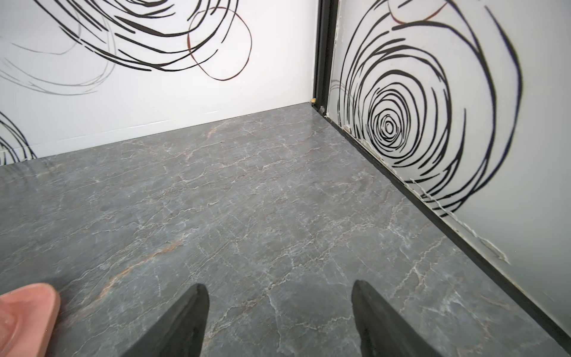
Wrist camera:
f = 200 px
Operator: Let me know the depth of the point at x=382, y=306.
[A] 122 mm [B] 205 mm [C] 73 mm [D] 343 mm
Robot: C
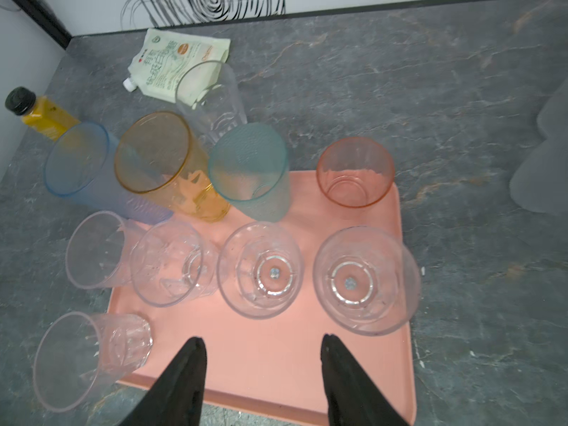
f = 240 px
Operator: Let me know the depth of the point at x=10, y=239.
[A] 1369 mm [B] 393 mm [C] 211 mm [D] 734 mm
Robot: B
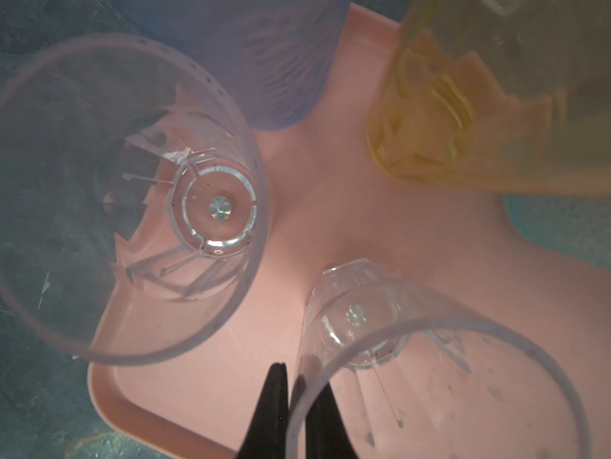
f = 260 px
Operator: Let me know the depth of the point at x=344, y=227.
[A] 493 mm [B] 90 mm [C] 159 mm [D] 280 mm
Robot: C
